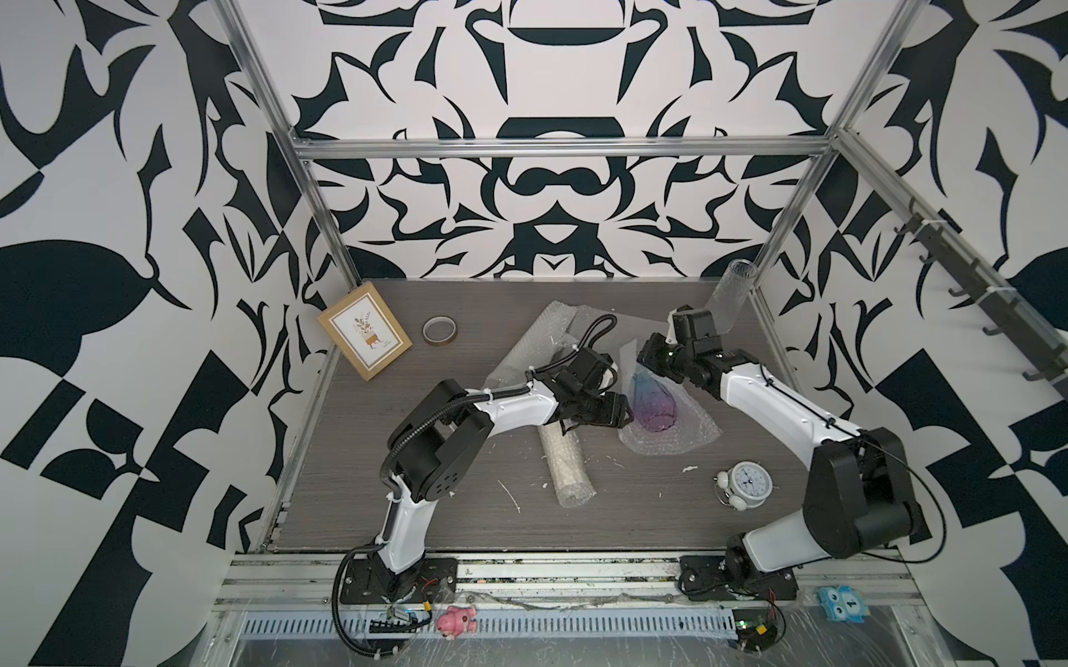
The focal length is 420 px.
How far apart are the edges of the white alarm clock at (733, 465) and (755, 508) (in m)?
0.087
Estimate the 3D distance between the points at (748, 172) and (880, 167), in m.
0.262
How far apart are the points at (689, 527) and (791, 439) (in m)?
0.394
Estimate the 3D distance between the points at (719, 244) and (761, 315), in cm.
23.8
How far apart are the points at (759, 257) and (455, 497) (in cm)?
103.0
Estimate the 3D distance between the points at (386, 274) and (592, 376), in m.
0.773
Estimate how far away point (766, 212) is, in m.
1.097
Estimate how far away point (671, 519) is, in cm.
83.2
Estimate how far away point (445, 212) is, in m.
1.092
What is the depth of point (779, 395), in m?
0.552
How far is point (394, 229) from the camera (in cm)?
113.0
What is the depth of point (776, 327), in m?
1.187
